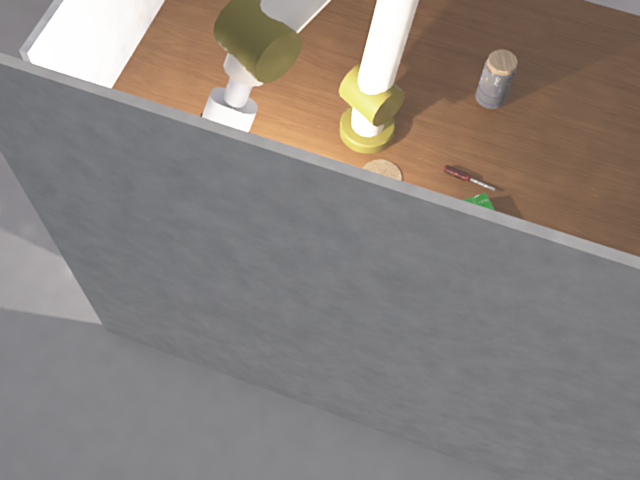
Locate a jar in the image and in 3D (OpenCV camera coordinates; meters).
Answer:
(496, 79), at (0.416, -0.379, 1.896)

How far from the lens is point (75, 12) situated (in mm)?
1721

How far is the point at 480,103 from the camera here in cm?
199.5

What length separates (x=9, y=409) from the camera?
8.027 feet

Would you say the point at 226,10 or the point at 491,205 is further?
the point at 491,205

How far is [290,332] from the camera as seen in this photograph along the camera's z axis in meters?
1.974

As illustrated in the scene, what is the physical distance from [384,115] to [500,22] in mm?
544

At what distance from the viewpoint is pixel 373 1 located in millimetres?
2155

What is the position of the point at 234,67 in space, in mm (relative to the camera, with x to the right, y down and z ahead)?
(-144, -290, 1350)

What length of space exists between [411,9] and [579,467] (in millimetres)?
1254

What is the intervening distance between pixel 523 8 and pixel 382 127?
0.588 meters

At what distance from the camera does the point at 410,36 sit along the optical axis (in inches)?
82.79

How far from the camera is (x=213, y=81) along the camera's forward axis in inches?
79.48

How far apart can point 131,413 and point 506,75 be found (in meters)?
1.477

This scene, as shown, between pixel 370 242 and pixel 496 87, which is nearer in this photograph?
pixel 370 242

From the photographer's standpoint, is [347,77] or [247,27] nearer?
[247,27]

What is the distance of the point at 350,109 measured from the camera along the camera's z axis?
1.947m

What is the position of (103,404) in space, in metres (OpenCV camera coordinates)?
(-0.663, 0.504, 2.461)
